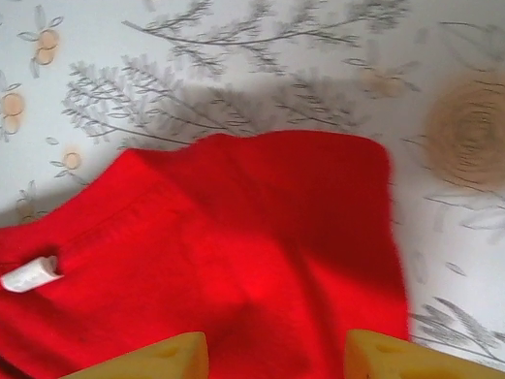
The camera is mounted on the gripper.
> Using depth, how far is the white tag at 37,272 from the red cloth at 254,242?
3.7 inches
> Looking at the picture, what's the actual width of the white tag?
0.4 inches
> Estimate the camera's range to the red cloth.
5.2 inches
